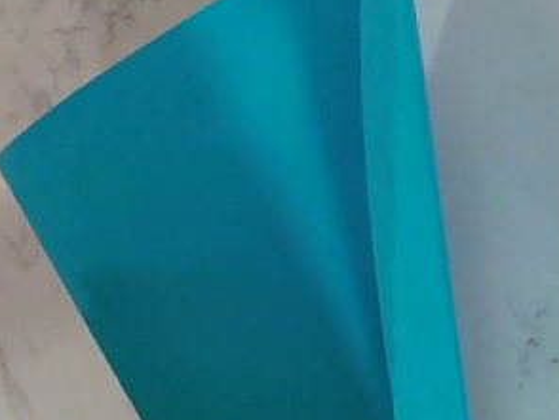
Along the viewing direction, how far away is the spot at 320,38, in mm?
115mm
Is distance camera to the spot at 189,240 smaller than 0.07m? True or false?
False
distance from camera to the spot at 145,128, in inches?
5.0in
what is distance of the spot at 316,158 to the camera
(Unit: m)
0.116m
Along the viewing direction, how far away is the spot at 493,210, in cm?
12.7cm
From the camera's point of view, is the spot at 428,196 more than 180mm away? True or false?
False
